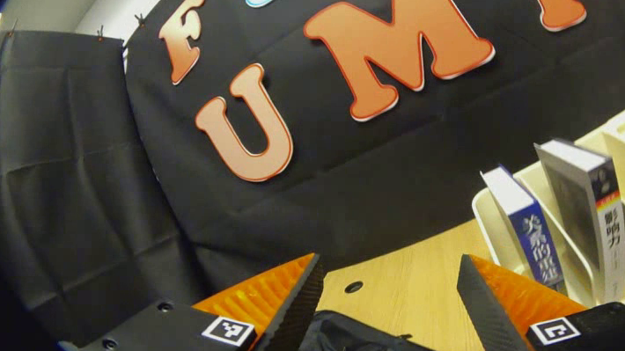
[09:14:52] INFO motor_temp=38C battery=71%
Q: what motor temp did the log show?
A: the log shows a motor temp of 38c.
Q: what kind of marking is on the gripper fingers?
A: each one has a square black and white tag that looks like a fiducial marker.
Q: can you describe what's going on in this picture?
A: a tilted view shows a gripper's two fingers open over a light wooden surface, with a black cloth hung up behind it. big orange letters are stuck on the cloth, and a couple of books stand in a cream holder on the right.
Q: What is the distance between the camera and the blue book @ [528, 235], in inches?
A: 8.0
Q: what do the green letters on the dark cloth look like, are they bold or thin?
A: they're bold and chunky, but they're orange rather than green.
